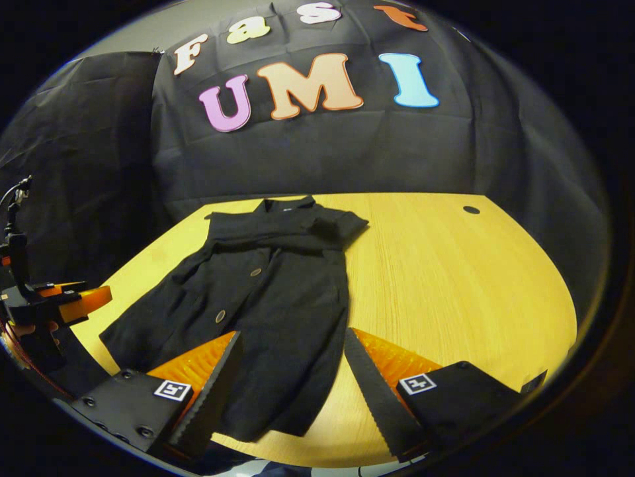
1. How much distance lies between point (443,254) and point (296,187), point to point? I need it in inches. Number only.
25.7
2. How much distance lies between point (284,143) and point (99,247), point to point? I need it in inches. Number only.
37.9
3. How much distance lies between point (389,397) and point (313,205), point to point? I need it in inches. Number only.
21.7
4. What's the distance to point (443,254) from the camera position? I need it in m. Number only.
0.358
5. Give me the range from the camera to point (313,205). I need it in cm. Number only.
58.5
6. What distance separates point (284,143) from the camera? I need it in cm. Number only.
78.0
